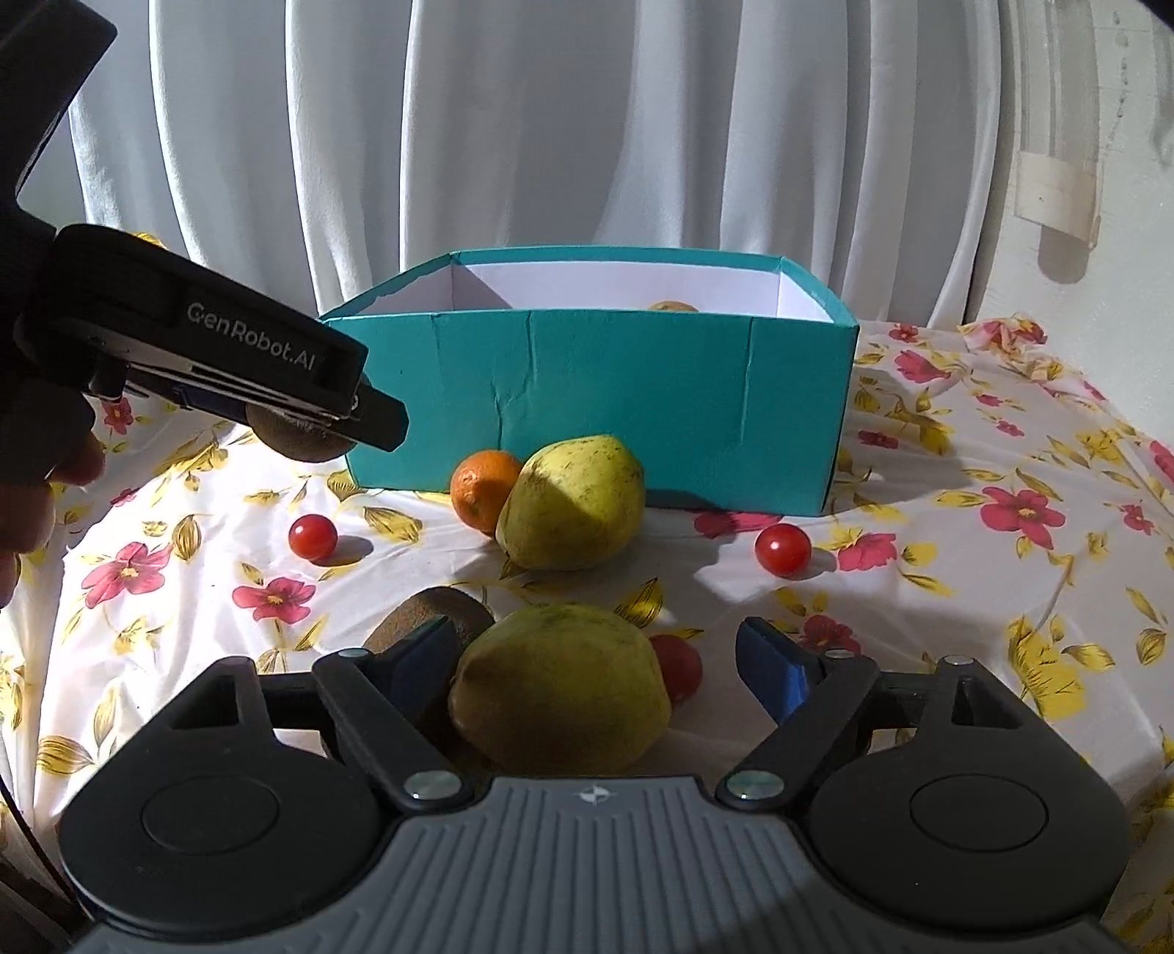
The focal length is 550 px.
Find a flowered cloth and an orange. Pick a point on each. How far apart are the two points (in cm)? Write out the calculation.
Flowered cloth: at (991, 588), depth: about 23.1 cm
Orange: at (481, 485), depth: about 26.4 cm
Gap across the image: about 27.0 cm
Depth gap = 26.4 - 23.1 = 3.3 cm
Straight-line distance = sqrt(gap across the image^2 + depth gap^2) = sqrt(27.0^2 + 3.3^2) = 27.2 cm
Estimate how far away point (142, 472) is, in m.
0.352
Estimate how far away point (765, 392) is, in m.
0.252
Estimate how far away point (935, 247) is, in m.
0.553
